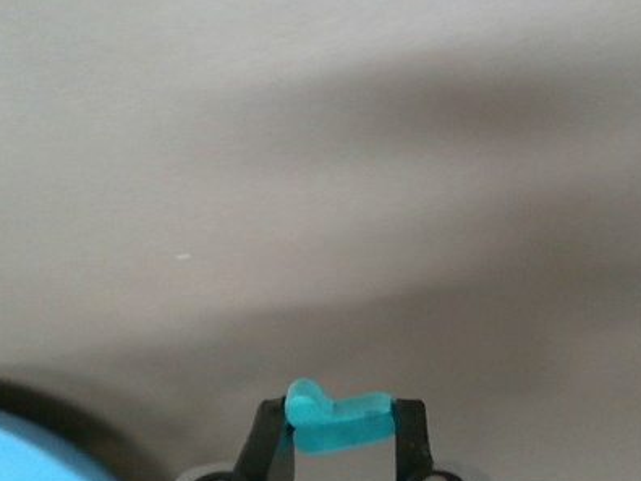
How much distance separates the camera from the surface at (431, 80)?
7.9 in
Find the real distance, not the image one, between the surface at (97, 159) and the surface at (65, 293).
2.3 in
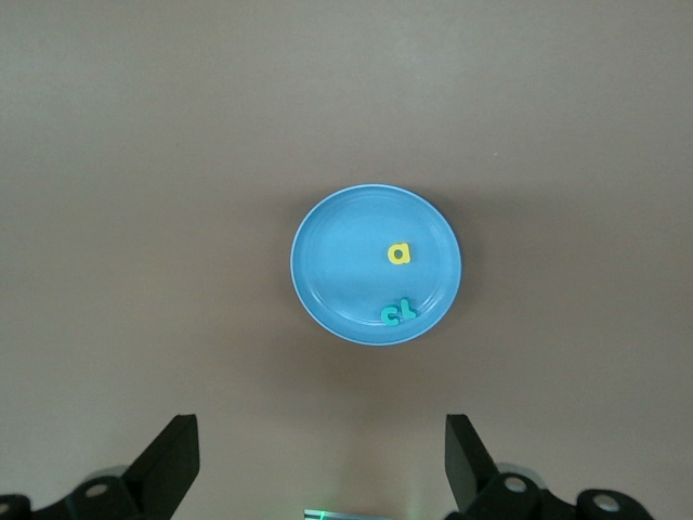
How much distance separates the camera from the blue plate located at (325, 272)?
20.3 in
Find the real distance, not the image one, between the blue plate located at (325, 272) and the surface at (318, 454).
11.3 in
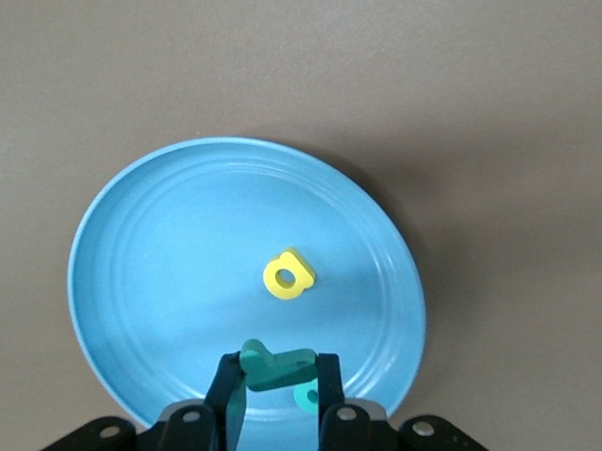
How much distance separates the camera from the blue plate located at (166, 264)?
10.4 in
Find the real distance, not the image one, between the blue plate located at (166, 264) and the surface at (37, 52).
5.3 in
